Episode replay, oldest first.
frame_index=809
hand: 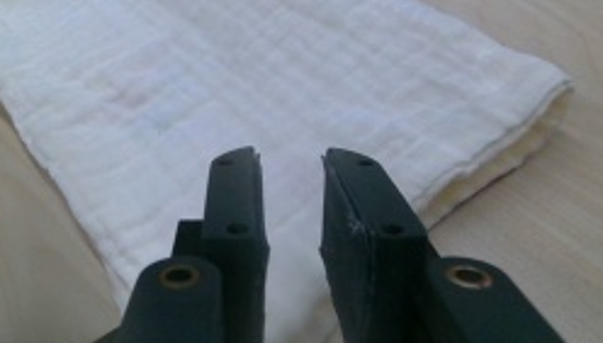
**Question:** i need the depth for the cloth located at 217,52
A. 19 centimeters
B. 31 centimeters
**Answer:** A. 19 centimeters

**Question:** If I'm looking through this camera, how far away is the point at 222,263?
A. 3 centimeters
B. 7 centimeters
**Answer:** B. 7 centimeters

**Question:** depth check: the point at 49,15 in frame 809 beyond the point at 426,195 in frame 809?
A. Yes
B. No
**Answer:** A. Yes

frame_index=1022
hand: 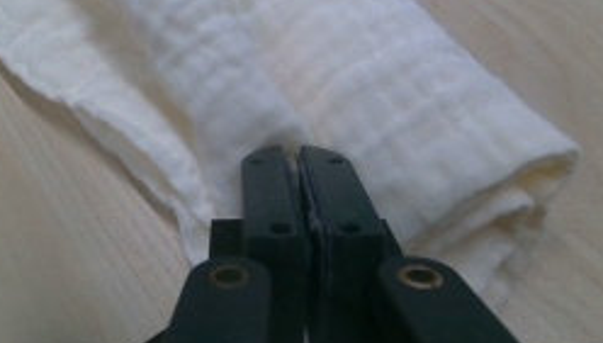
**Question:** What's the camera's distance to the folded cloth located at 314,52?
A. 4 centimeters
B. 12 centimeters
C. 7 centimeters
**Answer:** B. 12 centimeters

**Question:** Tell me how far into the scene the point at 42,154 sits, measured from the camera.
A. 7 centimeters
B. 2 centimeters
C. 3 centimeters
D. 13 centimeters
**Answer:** D. 13 centimeters

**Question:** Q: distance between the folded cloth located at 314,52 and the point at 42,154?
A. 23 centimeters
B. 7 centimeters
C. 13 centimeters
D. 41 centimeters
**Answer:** B. 7 centimeters

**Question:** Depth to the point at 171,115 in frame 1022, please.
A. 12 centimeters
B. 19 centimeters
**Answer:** A. 12 centimeters

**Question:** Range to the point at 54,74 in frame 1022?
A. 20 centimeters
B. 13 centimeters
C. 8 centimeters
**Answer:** B. 13 centimeters

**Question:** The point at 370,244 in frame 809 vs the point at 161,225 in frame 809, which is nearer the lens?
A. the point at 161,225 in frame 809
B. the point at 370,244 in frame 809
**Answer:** B. the point at 370,244 in frame 809

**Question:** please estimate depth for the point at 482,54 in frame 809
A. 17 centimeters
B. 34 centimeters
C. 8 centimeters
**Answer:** A. 17 centimeters

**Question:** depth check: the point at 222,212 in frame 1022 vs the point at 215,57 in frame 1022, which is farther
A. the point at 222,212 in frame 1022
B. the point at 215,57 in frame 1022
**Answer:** B. the point at 215,57 in frame 1022

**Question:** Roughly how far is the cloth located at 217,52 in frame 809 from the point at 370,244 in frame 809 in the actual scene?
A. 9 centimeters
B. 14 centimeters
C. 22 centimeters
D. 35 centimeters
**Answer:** B. 14 centimeters

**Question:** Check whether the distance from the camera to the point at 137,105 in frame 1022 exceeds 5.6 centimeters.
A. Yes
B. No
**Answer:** A. Yes

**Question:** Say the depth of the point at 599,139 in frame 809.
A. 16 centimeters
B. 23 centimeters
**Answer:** A. 16 centimeters

